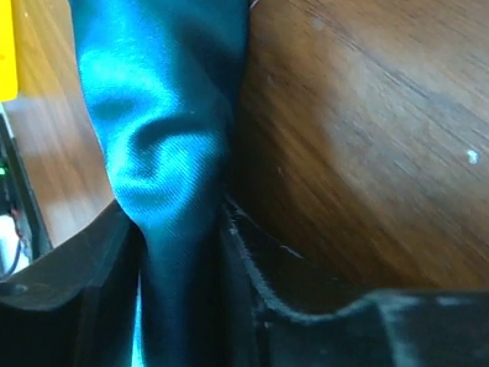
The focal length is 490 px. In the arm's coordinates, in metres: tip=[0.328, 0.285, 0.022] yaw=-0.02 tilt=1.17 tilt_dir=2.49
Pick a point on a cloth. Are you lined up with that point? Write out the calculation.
Cloth: pixel (159, 3)
Where the gripper would land if it went straight down: (211, 187)
Error right in the picture ≈ 0.018 m (as if seen from straight overhead; perspective puts the point's pixel left of the landing spot)
Error up in the picture ≈ 0.058 m
Picture right, in the arm's axes = (cos(yaw), sin(yaw)) = (cos(-0.02), sin(-0.02)) = (1.000, -0.020)
Picture up, in the arm's axes = (-sin(yaw), cos(yaw)) = (0.020, 1.000)
Move = error right × picture right + error up × picture up = 0.018 × (1.000, -0.020) + 0.058 × (0.020, 1.000) = (0.019, 0.058) m
New position = tip + move = (0.328, 0.285) + (0.019, 0.058) = (0.347, 0.343) m
Distance to move = √(0.019² + 0.058²) = 0.061 m
Lined up (within 0.02 m)? 0.061 ≥ 0.02, so no
